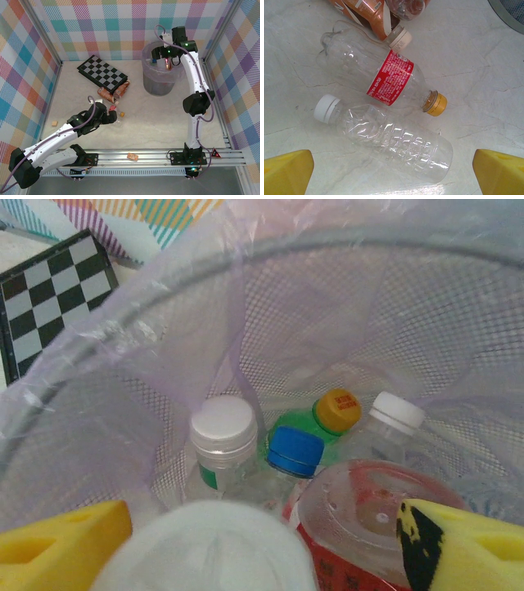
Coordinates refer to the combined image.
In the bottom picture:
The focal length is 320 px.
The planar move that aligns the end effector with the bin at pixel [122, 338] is 54mm to the left and 38mm up.
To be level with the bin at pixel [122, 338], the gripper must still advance 54mm.
